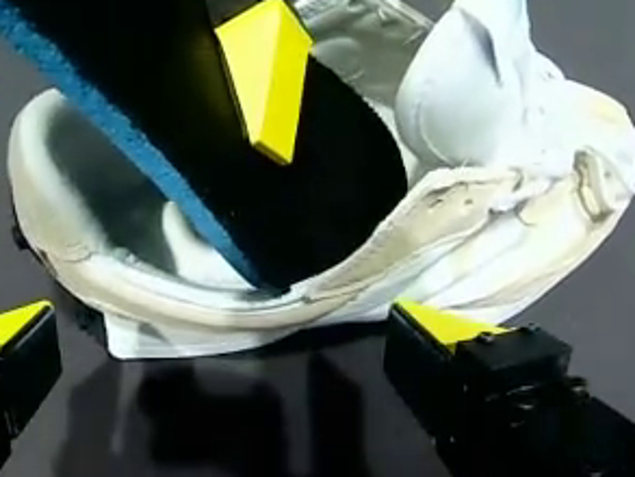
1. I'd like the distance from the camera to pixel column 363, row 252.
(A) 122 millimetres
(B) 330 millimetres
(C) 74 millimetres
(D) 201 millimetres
(A)
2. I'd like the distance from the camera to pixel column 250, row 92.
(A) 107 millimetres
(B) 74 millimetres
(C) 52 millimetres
(A)
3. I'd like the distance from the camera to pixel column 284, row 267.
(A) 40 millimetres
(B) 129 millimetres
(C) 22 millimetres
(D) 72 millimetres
(B)
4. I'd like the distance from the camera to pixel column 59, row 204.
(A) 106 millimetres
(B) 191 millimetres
(A)
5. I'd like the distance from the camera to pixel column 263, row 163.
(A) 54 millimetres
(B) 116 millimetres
(B)
